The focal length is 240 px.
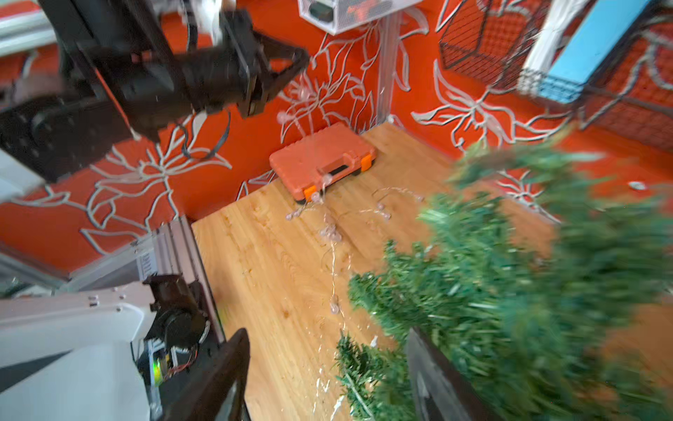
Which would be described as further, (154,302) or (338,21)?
(338,21)

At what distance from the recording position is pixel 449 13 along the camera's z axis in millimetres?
553

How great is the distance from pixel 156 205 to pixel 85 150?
48.2 cm

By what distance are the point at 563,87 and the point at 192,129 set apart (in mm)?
696

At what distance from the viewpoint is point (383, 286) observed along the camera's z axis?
258mm

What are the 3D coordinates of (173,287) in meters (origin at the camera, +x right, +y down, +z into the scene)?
(-0.251, 0.124, 0.380)

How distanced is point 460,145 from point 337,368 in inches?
24.64

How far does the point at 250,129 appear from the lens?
2.090ft

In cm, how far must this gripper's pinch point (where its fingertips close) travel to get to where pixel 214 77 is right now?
25.1

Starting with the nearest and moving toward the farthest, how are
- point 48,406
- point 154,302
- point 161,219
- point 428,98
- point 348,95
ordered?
point 154,302 → point 48,406 → point 161,219 → point 428,98 → point 348,95

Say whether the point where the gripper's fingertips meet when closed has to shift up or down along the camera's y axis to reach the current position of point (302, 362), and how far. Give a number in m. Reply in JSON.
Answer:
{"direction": "down", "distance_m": 0.210}

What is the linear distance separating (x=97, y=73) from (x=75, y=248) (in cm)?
59.2

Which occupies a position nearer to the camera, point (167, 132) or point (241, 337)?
point (241, 337)

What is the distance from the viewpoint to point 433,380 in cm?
7.3

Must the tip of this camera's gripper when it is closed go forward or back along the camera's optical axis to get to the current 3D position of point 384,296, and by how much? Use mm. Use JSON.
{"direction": "forward", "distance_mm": 159}

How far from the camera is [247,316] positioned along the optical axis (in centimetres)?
47.7

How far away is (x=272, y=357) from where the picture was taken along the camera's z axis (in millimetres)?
429

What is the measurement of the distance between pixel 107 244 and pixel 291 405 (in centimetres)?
57.9

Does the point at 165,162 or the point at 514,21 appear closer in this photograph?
the point at 514,21

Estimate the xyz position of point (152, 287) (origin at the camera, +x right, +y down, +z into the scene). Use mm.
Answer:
(-274, 119, 365)

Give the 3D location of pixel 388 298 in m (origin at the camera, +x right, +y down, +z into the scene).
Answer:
(0.063, 0.092, 0.249)

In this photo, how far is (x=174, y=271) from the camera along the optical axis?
1.825ft

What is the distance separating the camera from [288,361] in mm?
422

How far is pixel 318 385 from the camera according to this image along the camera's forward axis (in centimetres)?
39.7

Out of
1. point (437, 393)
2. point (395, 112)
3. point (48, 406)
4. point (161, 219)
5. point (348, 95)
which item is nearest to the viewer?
point (437, 393)

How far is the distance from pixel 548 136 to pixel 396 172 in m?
0.333

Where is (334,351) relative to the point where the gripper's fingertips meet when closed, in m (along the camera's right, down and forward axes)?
(0.010, 0.196, 0.330)
